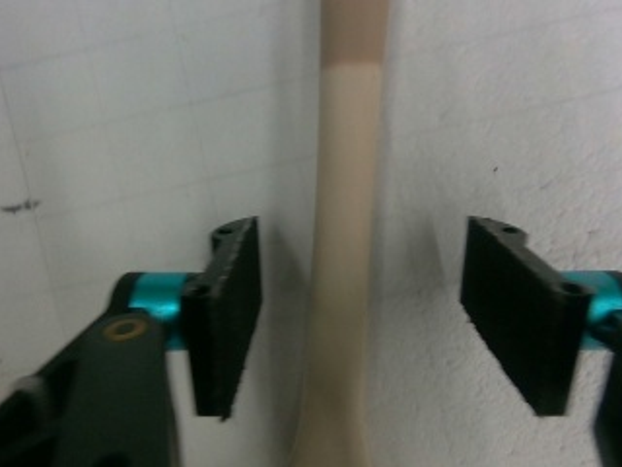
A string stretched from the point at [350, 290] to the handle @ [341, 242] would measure 1 centimeter.
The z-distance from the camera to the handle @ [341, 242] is 9 centimeters.
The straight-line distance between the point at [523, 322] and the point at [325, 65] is 7 centimeters.
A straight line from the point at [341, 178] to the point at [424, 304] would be 4 centimeters long.
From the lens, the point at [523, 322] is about 7 centimeters away.
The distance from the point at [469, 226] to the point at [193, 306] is 6 centimeters.
